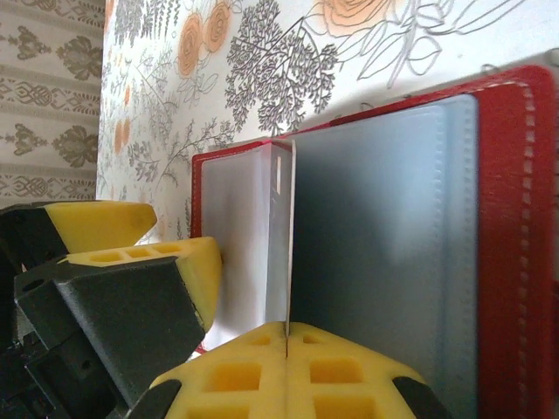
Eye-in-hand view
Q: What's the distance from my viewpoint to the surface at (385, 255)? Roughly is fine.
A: About 0.09 m.
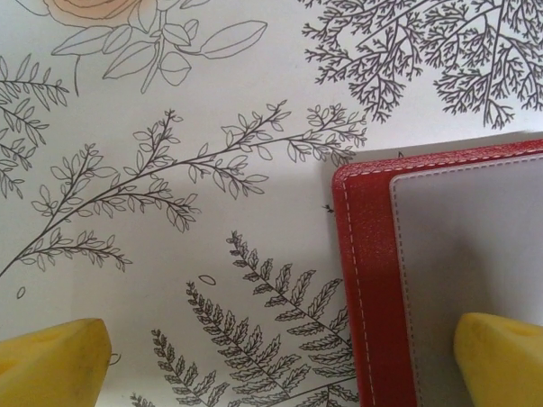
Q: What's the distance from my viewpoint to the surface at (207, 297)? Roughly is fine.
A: About 0.10 m.
